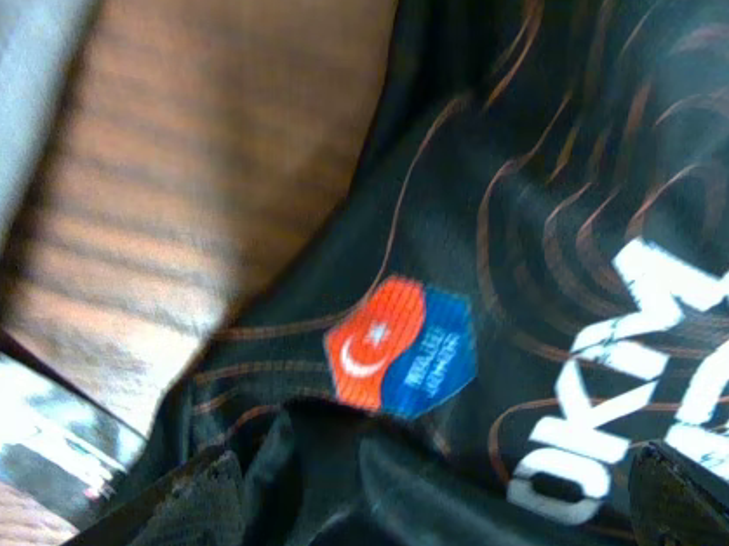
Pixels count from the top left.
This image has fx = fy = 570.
What is the true 3D distance from pixel (240, 122) to pixel (275, 508) in centimetres? A rough figure will do. Tell me briefly. Going straight from pixel (240, 122) to pixel (275, 508) covers 10 centimeters.
Tell me the distance from the viewpoint to pixel (611, 30). (Unit: centimetres) A rough figure will do. Use a full sentence. From where the picture was taken, pixel (611, 30) is about 14 centimeters away.
Pixel (611, 30) to pixel (14, 186), how far in centimetres? A rough figure will do. Use a full sentence. Pixel (14, 186) lies at a distance from pixel (611, 30) of about 15 centimeters.
Pixel (14, 186) is how far from the camera in centimetres? A rough figure will do. Tell me briefly. Pixel (14, 186) lies at roughly 13 centimeters from the camera.
Any idea how far pixel (376, 35) is from pixel (522, 259) in centimetres? A rough figure will do. Use a full sentence. In the real scene, pixel (376, 35) and pixel (522, 259) are separated by 7 centimeters, point to point.
If I'm looking through this camera, how far away is pixel (376, 35) in centimetres? A rough figure will do. Use a full sentence. In this image, the depth of pixel (376, 35) is roughly 14 centimeters.
Estimate the distance between the camera and pixel (240, 122). (Unit: centimetres) A rough figure will do. Tell me briefly. In camera coordinates, pixel (240, 122) has a depth of 15 centimeters.
Quick one: depth of pixel (522, 259) in centimetres? A rough figure will do. Tell me briefly. The distance between the lens and pixel (522, 259) is 15 centimeters.
